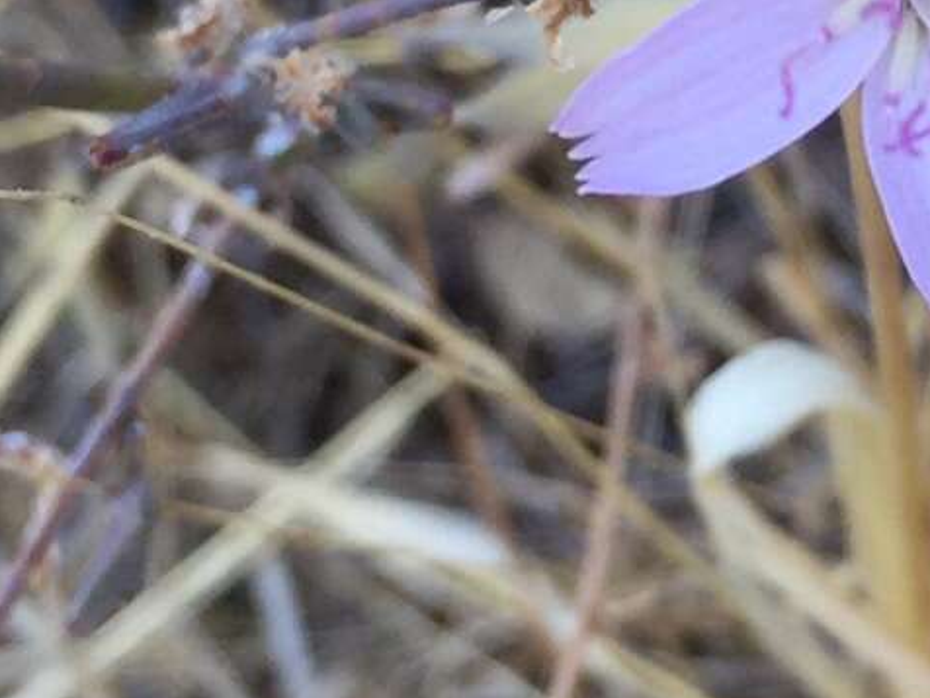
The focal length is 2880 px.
Prompt: Report the depth value at the pale purple petal at column 719, row 87. Answer in cm. Format: JSON
Response: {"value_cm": 9.1}

Prompt: What's the straight distance from the spot at column 204, row 67 over to the pale purple petal at column 719, row 87, in cm? Format: JSON
Response: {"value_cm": 2.4}

Prompt: In this photo, does the spot at column 929, row 118 lie less than 20 centimeters from the point the shot was taken from? Format: JSON
Response: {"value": true}

Prompt: How much distance separates the camera from the spot at column 688, row 108, in cm? Format: JSON
Response: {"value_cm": 9.0}

Prompt: If you measured straight from the spot at column 688, row 108 to the spot at column 929, row 118 with a ruler, what would you get, in cm? Format: JSON
Response: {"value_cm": 0.9}

Prompt: what is distance of the spot at column 204, row 67 to the camera
Answer in cm. Format: JSON
Response: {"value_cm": 10.5}

Prompt: I want to know how far the spot at column 655, row 104 is from the camera. Answer in cm. Format: JSON
Response: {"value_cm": 9.0}

